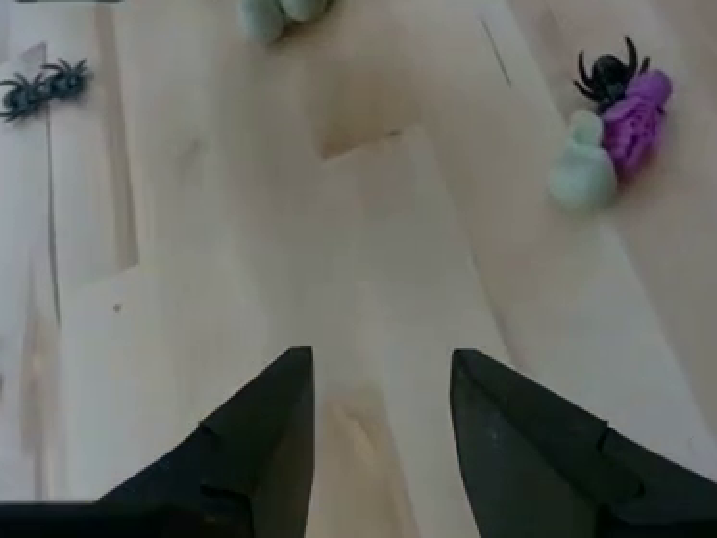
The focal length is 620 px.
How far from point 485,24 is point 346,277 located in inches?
4.51

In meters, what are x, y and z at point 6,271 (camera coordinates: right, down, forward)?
(-0.165, 0.001, 0.282)

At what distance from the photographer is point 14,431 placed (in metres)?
0.25

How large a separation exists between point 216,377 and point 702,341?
0.533 feet

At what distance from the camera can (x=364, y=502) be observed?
20.2 centimetres

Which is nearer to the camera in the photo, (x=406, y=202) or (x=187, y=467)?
(x=187, y=467)

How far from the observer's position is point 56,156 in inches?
11.67

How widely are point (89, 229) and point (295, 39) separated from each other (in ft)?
0.41

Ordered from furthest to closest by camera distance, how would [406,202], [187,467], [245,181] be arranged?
[245,181], [406,202], [187,467]

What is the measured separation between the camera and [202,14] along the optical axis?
297mm

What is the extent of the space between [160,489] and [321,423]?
15.8 centimetres

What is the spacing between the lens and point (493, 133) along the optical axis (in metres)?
0.23

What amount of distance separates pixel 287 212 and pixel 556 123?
0.344ft

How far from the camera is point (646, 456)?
7.0 centimetres

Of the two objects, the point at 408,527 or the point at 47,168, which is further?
the point at 47,168

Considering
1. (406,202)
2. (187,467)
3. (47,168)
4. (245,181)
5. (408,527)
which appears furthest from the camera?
(47,168)

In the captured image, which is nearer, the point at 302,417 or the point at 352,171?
the point at 302,417

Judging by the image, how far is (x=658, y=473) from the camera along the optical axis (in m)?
0.07

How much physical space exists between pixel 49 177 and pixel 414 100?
179 mm

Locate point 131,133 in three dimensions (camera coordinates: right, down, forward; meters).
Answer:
(-0.106, -0.064, 0.286)

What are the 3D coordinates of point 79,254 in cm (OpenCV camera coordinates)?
(-12.5, -0.7, 27.2)

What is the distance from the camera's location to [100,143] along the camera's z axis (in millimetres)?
290

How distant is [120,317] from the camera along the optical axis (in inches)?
10.00
